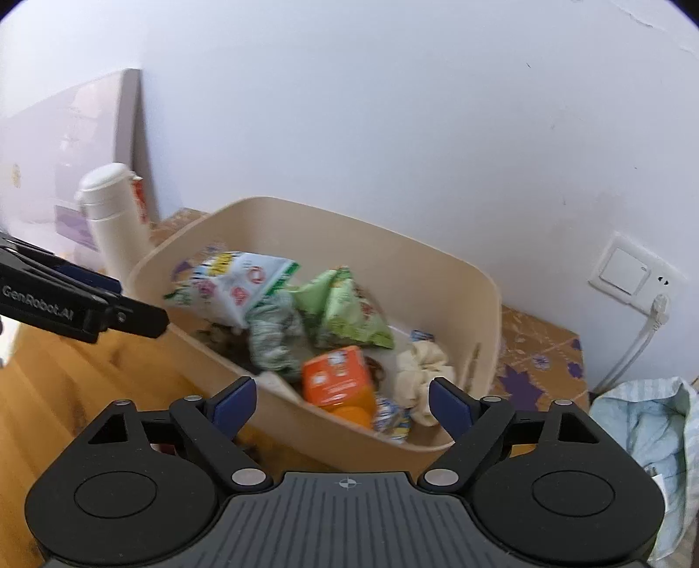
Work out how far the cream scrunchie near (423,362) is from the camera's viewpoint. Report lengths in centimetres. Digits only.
27.1
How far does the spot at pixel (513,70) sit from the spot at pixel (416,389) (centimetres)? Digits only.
33.7
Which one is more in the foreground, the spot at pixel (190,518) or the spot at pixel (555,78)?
spot at pixel (190,518)
